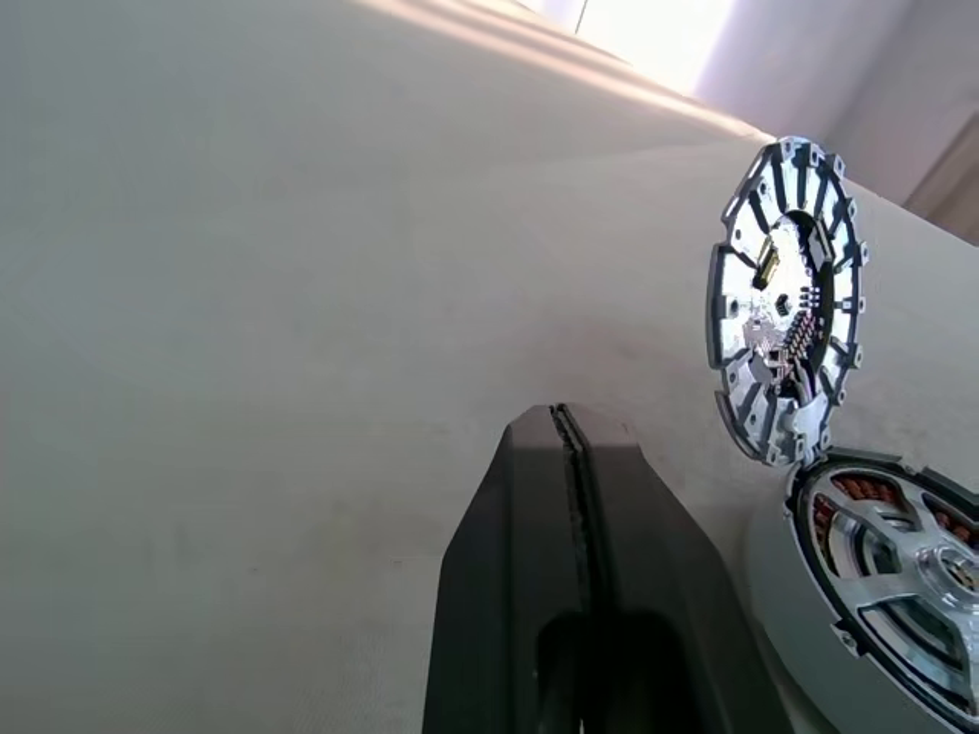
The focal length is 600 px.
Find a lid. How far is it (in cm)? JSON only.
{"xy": [787, 302], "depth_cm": 18.2}
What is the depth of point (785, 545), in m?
0.167
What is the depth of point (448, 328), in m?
0.234
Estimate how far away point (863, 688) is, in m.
0.141
